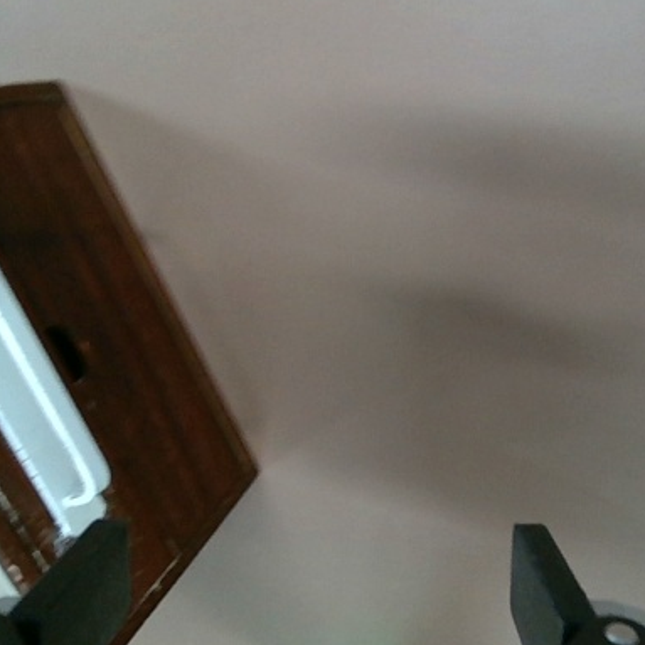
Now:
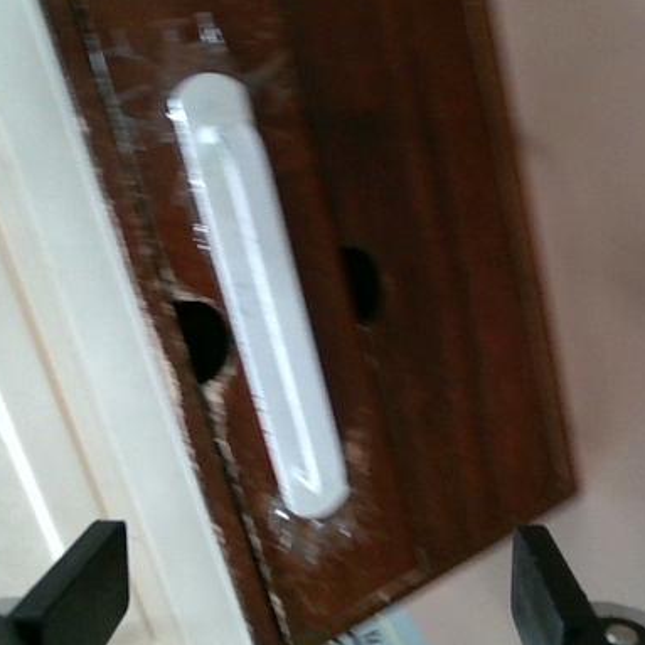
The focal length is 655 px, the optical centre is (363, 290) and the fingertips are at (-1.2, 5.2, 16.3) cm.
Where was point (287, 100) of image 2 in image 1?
out of view
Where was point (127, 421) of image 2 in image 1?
out of view
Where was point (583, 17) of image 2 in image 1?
[164, 150]
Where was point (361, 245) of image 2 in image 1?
[59, 322]
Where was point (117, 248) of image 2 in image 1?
out of view
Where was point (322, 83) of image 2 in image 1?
out of view
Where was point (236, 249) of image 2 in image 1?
out of view
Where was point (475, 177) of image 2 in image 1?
[120, 265]
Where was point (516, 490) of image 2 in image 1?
[219, 479]
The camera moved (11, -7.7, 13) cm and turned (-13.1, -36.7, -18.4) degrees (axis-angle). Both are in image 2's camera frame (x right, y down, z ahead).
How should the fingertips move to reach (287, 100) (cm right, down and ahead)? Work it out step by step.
In image 1: out of view, so can't triangulate
Depth by eye ~ 29.6 cm
Right of the camera = (x - centre x) * depth / focal length = (287 - 363) * 29.6 / 655 = -3.4 cm
Down from the camera = (y - centre y) * depth / focal length = (100 - 290) * 29.6 / 655 = -8.6 cm
Offset = (right, down, depth) - fingertips = (-3.4, -8.6, 29.6) - (-1.2, 5.2, 16.3) = (-2.2, -13.8, 13.3) cm
If I closed now, would that point be between the fingertips? no
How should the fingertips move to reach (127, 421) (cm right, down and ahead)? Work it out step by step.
In image 1: out of view, so can't triangulate
Depth by eye ~ 28.9 cm
Right of the camera = (x - centre x) * depth / focal length = (127 - 363) * 28.9 / 655 = -10.4 cm
Down from the camera = (y - centre y) * depth / focal length = (421 - 290) * 28.9 / 655 = 5.8 cm
Offset = (right, down, depth) - fingertips = (-10.4, 5.8, 28.9) - (-1.2, 5.2, 16.3) = (-9.2, 0.6, 12.6) cm
If I closed now, would that point be between the fingertips? no
